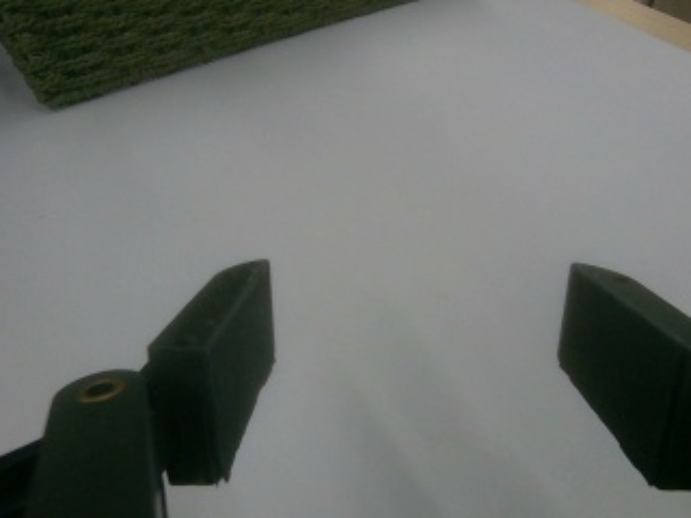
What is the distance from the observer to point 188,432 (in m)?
0.069

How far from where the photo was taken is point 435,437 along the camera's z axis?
0.177m

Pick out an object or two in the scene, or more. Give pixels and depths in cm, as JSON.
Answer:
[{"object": "basket", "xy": [154, 37], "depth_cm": 32.6}]

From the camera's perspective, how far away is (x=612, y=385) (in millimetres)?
79

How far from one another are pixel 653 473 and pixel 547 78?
12.75 inches

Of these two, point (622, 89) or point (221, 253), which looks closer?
point (221, 253)

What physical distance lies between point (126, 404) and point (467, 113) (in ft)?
0.953

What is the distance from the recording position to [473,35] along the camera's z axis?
1.229 ft

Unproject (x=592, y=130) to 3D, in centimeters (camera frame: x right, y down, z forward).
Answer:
(15.9, -8.2, 29.0)

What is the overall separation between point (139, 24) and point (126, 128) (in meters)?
0.071

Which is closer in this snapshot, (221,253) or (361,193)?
(221,253)

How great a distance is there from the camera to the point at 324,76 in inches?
13.47

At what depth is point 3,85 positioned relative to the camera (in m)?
0.349

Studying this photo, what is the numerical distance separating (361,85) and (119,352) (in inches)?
9.16

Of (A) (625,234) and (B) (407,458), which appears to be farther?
(A) (625,234)

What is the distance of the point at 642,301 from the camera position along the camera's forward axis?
76 millimetres

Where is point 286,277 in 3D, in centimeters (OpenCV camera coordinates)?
(-2.8, 0.9, 22.9)

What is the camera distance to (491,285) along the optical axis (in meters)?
0.219
